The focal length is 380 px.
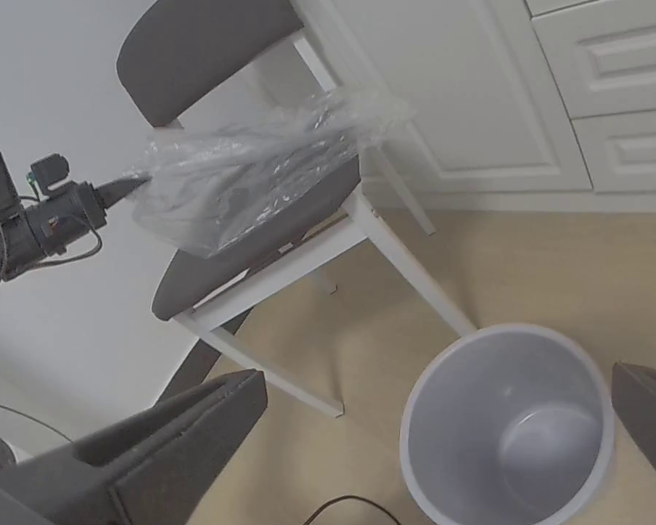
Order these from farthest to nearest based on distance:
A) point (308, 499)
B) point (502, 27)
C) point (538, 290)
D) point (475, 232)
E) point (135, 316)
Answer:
1. point (135, 316)
2. point (475, 232)
3. point (308, 499)
4. point (538, 290)
5. point (502, 27)

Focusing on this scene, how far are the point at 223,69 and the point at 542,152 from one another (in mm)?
636

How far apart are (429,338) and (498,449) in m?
0.279

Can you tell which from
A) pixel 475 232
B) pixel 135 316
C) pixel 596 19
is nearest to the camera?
pixel 596 19

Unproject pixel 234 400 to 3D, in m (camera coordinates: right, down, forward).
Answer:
(-0.022, 0.032, 0.088)

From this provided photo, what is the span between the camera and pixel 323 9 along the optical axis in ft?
1.997

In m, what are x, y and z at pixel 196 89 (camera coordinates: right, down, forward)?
(-0.277, -0.327, 0.704)

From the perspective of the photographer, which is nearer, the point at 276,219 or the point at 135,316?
the point at 276,219

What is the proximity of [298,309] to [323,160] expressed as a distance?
72.4 cm

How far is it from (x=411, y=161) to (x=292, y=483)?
0.770 meters

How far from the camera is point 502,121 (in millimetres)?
585

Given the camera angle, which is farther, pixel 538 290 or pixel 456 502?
pixel 538 290

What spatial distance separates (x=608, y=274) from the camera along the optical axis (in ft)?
1.819

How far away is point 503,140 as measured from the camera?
623 mm

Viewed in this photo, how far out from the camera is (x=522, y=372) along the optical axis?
1.460ft

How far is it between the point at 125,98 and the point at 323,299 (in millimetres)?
793

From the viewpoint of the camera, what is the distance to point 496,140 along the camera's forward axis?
0.633 meters

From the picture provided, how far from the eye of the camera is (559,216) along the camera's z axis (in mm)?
699

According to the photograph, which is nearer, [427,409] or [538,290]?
[427,409]

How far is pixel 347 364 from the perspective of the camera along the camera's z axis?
879mm

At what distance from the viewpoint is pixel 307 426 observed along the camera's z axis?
0.849 meters

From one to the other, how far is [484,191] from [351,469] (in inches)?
25.63

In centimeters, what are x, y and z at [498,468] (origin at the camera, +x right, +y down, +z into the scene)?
(23.8, 32.7, 51.3)
